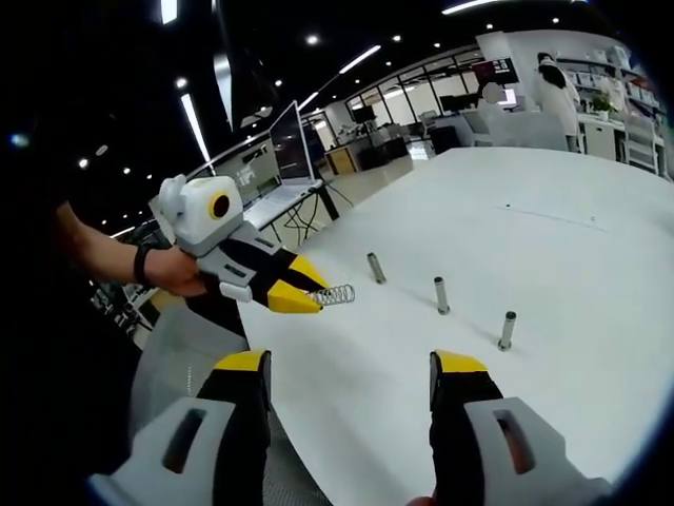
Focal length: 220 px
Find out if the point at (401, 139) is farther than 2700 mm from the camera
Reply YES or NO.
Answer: YES
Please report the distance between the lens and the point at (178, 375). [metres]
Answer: 0.221
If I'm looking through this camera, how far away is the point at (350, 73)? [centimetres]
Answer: 416.2
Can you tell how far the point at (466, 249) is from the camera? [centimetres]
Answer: 35.7
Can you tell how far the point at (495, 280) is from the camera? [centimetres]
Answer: 27.3
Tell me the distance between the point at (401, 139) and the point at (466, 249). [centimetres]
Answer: 518.5
